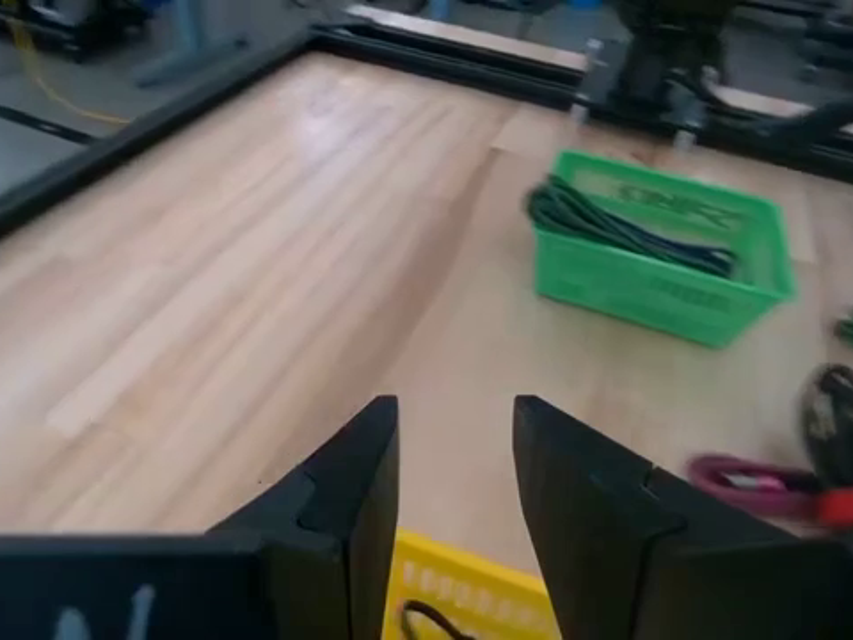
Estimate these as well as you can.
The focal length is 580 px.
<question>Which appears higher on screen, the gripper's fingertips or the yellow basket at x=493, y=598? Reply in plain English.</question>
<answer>In the image, the gripper's fingertips appear higher than the yellow basket at x=493, y=598.</answer>
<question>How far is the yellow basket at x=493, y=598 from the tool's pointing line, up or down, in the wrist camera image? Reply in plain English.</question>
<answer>Shift 98 mm down to line up.</answer>
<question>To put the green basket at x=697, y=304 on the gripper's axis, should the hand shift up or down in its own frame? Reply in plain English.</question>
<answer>In the tool frame, the vertical direction toward the green basket at x=697, y=304 is down.</answer>
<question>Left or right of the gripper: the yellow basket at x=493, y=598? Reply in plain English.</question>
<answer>Looks like right.</answer>
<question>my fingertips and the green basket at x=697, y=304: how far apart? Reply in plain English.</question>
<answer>The fingertips are 282 mm from the green basket at x=697, y=304.</answer>
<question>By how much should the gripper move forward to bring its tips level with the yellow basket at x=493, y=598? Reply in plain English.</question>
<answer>55 mm ahead.</answer>
